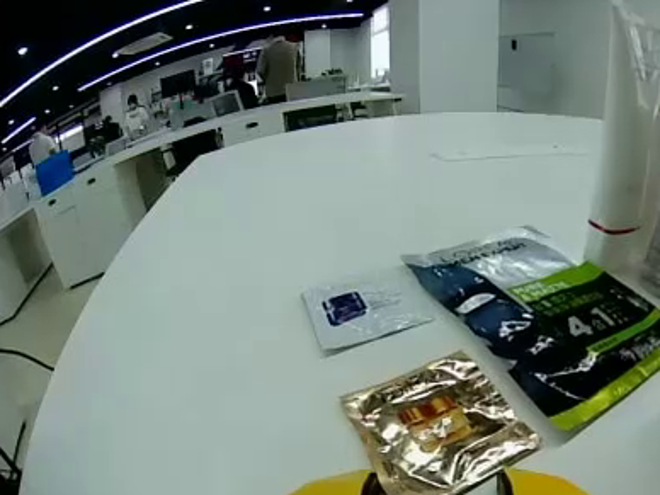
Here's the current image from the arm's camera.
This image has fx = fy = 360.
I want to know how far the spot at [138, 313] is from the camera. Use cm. 25.0 cm from the camera.
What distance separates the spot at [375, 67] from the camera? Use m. About 4.775 m from the camera.
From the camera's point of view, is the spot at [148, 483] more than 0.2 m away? No.
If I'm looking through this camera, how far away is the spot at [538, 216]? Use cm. Somewhere near 28.1 cm.
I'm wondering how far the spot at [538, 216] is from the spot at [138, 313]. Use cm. About 34.5 cm apart.
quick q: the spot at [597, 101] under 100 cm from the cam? No.
